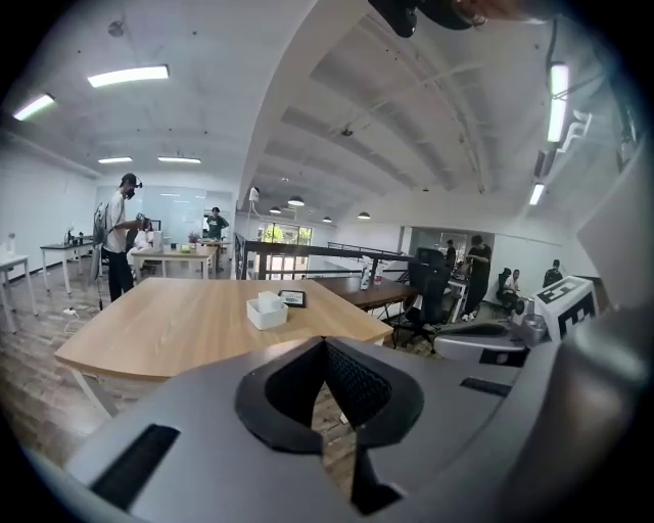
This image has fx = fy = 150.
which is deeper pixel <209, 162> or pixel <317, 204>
pixel <317, 204>
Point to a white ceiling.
<337, 123>
